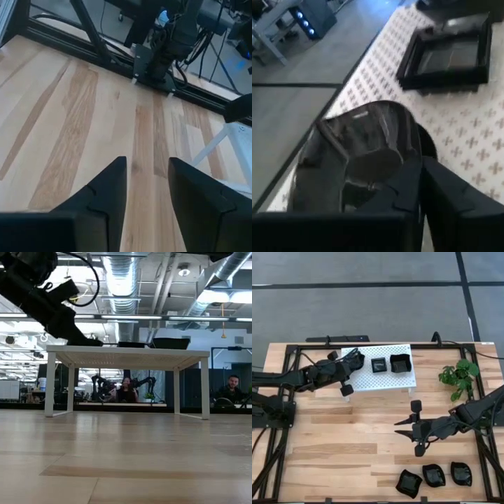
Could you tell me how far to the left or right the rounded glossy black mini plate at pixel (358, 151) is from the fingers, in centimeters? Left by 3.4 centimeters.
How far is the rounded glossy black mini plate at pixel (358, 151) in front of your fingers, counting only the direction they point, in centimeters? Roughly 2.3 centimeters.
